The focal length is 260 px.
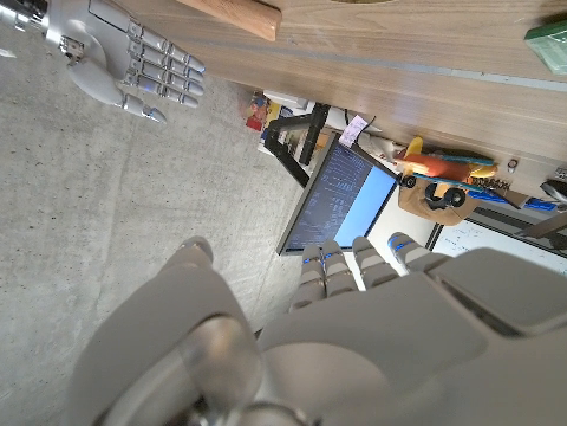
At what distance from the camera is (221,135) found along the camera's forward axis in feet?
4.00

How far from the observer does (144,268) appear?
45.15 inches

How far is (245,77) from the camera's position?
78.8 centimetres

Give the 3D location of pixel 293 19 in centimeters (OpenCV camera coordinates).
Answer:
(1.3, -23.8, 36.5)

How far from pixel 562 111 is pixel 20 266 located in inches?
50.18

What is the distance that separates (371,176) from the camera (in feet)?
3.22

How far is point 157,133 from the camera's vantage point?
3.268 feet

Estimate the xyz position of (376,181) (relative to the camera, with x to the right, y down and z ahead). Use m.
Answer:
(0.360, -0.110, 1.027)

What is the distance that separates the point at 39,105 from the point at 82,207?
29.6 centimetres

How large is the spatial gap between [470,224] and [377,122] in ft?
4.62

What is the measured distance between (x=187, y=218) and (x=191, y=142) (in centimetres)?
32.5

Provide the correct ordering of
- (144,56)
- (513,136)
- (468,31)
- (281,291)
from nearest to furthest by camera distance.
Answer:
1. (468,31)
2. (144,56)
3. (513,136)
4. (281,291)

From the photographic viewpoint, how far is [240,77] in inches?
31.94

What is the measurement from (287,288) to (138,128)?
1792 millimetres

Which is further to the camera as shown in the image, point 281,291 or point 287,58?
point 281,291

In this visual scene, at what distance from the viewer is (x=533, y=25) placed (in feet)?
0.74

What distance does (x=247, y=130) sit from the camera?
1.33 metres

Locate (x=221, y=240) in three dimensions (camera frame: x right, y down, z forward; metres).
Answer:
(-0.352, 0.147, 1.474)

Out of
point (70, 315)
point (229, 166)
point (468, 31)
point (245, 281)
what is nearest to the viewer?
point (468, 31)

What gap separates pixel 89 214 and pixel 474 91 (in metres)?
1.09

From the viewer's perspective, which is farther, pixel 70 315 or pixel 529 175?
pixel 70 315

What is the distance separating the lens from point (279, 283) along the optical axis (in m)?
2.22
